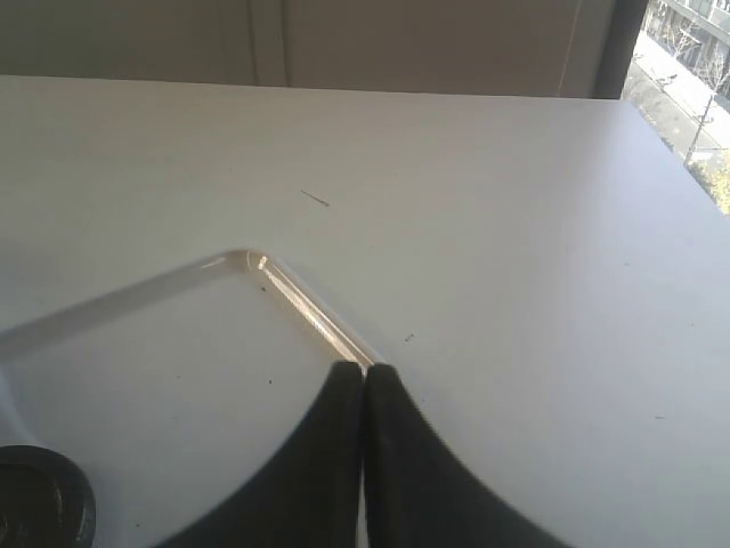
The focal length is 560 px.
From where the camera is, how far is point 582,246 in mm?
448

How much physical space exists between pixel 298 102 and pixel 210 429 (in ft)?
1.566

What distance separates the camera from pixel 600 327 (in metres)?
0.373

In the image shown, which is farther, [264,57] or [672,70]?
[672,70]

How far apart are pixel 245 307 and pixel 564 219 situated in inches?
10.87

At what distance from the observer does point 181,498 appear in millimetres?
275

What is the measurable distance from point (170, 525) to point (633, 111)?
648 mm

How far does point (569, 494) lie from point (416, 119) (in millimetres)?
464

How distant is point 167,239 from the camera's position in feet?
1.492

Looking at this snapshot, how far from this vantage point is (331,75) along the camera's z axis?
0.838 m

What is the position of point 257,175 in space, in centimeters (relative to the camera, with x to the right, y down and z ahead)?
(-10.2, -7.1, 54.2)

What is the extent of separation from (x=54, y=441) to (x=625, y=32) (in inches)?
35.24

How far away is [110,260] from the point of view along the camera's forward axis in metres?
0.431

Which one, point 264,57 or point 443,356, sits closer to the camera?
point 443,356

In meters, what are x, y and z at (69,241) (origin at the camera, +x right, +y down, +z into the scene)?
(-0.234, -0.006, 0.451)

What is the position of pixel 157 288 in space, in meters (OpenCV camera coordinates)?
(-0.146, 0.028, 0.403)

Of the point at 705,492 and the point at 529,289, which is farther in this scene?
the point at 529,289

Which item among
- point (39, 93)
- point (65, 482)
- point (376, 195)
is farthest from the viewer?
point (39, 93)

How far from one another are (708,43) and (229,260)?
1.237 meters

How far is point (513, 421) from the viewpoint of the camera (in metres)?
0.312

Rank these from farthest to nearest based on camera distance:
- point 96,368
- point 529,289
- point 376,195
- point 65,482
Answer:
point 376,195 > point 529,289 > point 96,368 > point 65,482

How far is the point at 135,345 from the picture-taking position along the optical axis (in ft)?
1.175

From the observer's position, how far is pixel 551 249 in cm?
44.5
